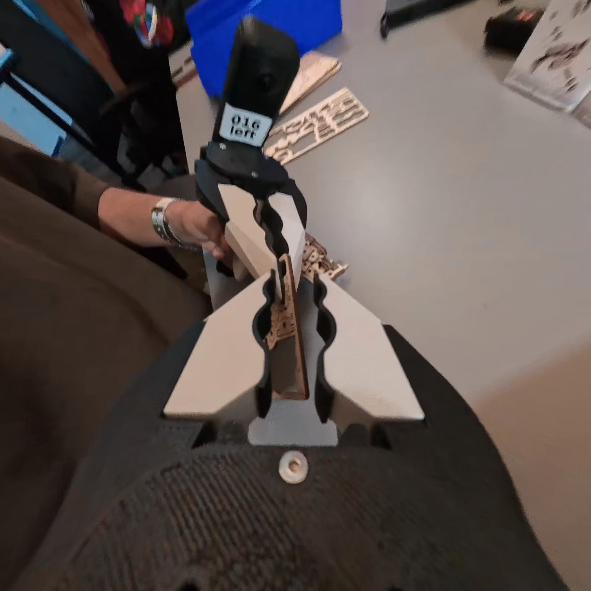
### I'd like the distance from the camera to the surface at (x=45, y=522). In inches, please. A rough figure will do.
Looks like 7 in.

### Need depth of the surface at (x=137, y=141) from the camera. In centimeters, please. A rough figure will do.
I'd say 99 cm.

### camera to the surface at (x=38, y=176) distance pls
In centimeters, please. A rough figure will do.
It's about 28 cm away.

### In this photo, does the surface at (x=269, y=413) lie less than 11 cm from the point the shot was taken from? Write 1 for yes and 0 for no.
0

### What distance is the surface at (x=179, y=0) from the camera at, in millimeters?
Looks like 709 mm.

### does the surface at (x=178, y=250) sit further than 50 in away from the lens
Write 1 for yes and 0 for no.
0

